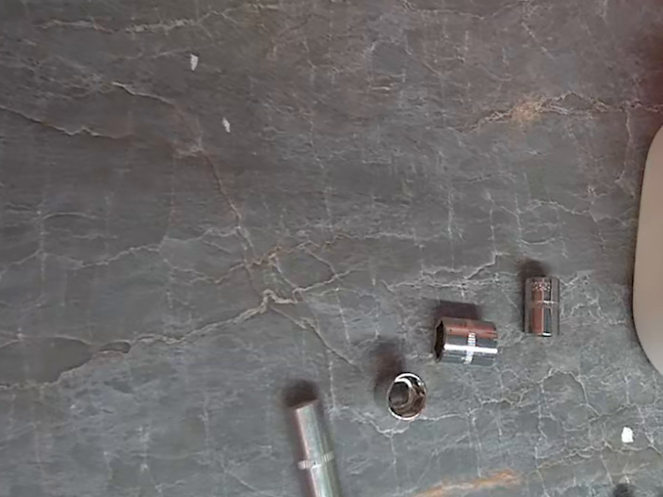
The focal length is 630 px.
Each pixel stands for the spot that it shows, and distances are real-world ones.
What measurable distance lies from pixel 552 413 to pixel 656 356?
0.191 feet

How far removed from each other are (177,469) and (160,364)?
3.9 centimetres

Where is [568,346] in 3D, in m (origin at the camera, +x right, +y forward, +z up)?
(0.117, 0.296, -0.046)

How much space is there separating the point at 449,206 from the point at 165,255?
0.125 meters

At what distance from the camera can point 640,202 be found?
30.3 centimetres

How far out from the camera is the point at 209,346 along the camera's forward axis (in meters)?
0.281

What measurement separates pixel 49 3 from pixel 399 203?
0.534 ft

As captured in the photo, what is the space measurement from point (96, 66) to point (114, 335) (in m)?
0.105

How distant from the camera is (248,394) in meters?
0.279

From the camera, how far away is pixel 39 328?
275 millimetres

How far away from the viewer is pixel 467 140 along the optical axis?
0.307m

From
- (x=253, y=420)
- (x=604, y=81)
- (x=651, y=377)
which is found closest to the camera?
(x=253, y=420)

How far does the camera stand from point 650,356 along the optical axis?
0.290m

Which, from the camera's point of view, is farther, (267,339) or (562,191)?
(562,191)

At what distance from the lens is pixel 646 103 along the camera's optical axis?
0.321m

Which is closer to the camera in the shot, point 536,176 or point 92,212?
point 92,212

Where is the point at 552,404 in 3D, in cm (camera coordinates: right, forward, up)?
(10.7, 29.1, -7.1)

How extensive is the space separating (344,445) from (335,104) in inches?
5.65

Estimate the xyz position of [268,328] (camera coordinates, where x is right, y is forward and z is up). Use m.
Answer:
(-0.023, 0.284, -0.032)

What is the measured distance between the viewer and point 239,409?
0.911 feet

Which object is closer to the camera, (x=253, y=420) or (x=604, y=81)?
(x=253, y=420)

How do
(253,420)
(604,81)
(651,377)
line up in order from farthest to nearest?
1. (604,81)
2. (651,377)
3. (253,420)

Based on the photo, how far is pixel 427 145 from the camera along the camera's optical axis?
0.304 metres
